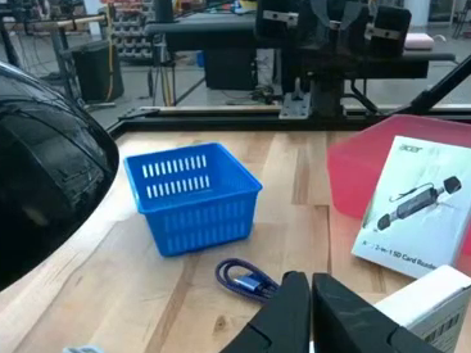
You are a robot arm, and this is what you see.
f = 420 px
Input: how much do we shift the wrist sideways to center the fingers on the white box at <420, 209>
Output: 0.112 m to the right
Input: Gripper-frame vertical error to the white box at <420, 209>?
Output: 0.056 m down
